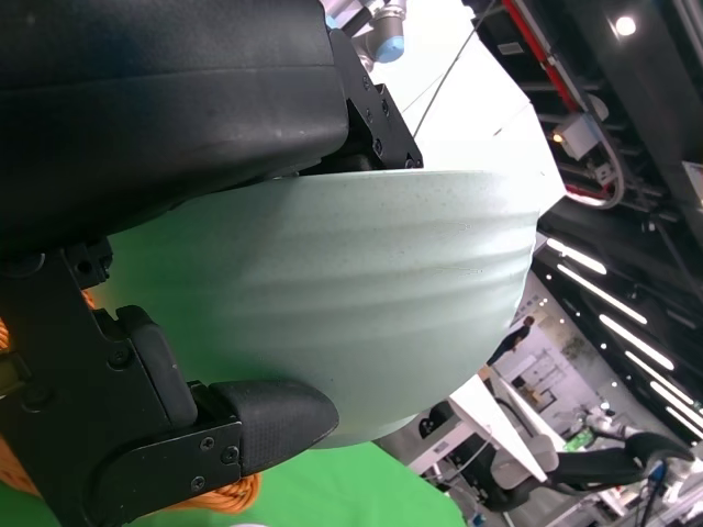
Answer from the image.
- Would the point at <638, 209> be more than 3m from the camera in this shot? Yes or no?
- Yes.
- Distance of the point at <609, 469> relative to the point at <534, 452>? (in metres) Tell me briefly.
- Straight-line distance, the point at <534, 452> to the point at <609, 469>: 0.36m.
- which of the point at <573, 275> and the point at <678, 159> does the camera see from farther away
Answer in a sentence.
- Checking the point at <573, 275> against the point at <678, 159>, the farther from the camera turns out to be the point at <573, 275>.
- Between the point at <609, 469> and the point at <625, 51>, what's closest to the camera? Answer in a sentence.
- Depth-wise, of the point at <609, 469> and the point at <625, 51>, the nearer is the point at <609, 469>.
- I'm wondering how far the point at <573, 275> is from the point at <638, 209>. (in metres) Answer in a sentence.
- Between the point at <638, 209> and the point at <573, 275>, the distance is 1.25m.
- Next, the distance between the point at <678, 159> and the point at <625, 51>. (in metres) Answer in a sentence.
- The 3D distance between the point at <678, 159> and the point at <625, 51> comes to 1.13m.
